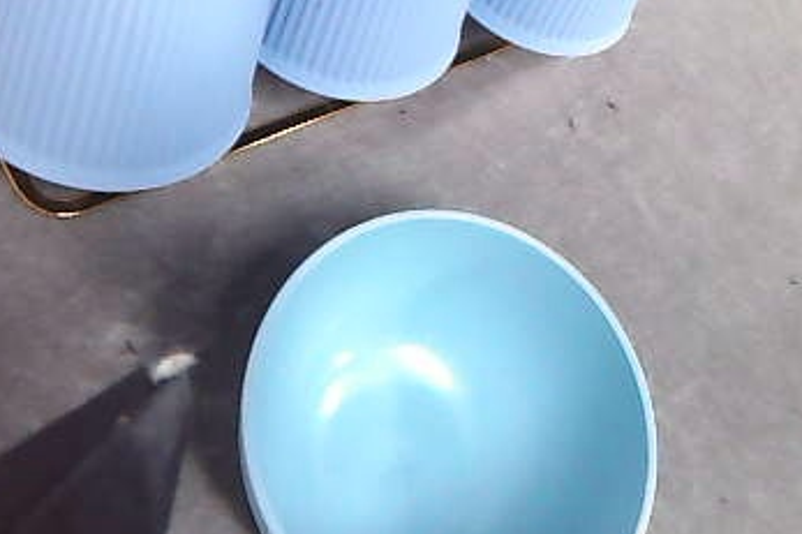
Q1. Along the hand's own axes, what displacement gets it to the light-blue bowl at 447,426?
A1. left by 2.0 centimetres, down by 13.3 centimetres, forward by 17.2 centimetres

Q2. In which direction and by how much should the end effector translate sideways to align with the ribbed blue cup at 102,47?
A2. left by 9.9 centimetres

Q3. How far ahead along the tool axis is the ribbed blue cup at 102,47 from the TCP?
A3. about 14.1 centimetres

